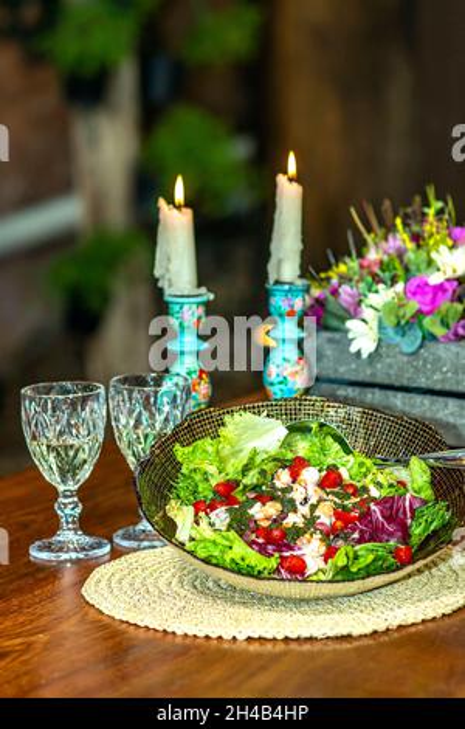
the painted floral candle holder seen at (189, 343) camera distance: 2.1 metres
larger_object the painted floral candle holder seen at (189, 343) vs the white candle seen at (287, 227): the white candle
the white candle seen at (287, 227) distance from viewpoint: 2.2 metres
